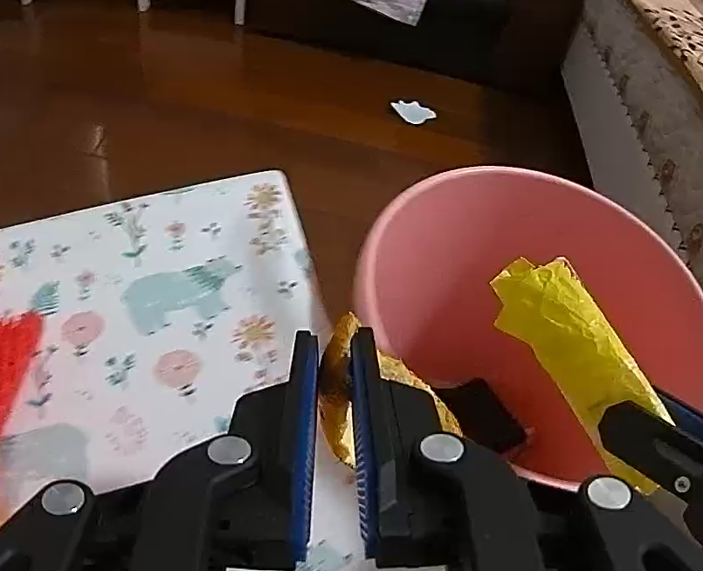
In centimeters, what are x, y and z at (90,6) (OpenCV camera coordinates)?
(-90.6, -93.6, 151.6)

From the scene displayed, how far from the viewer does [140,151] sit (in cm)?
108.9

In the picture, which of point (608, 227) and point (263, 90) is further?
point (263, 90)

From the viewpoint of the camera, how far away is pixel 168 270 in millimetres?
290

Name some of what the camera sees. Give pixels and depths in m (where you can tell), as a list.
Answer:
- crumpled yellow wrapper (568, 337): 0.167 m
- white scrap (411, 112): 1.295 m
- pink bin (542, 223): 0.359 m
- tan curved peel (341, 394)
- floral table (184, 267): 0.294 m

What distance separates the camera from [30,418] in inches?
8.78

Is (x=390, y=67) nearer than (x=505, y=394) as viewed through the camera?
No

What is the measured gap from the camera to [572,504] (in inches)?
2.97

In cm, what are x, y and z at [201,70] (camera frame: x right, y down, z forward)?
(-40.4, -56.8, 132.0)

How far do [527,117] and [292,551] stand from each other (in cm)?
145.6

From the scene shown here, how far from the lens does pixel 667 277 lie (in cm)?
31.3

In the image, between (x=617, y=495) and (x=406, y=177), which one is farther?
(x=406, y=177)

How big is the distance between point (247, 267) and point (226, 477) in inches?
8.96

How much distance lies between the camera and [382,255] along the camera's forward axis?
284mm

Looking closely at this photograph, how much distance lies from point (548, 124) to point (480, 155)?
295 mm

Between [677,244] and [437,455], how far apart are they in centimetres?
76.2

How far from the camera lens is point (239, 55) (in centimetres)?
139.2

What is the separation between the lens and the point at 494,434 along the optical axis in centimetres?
42.2
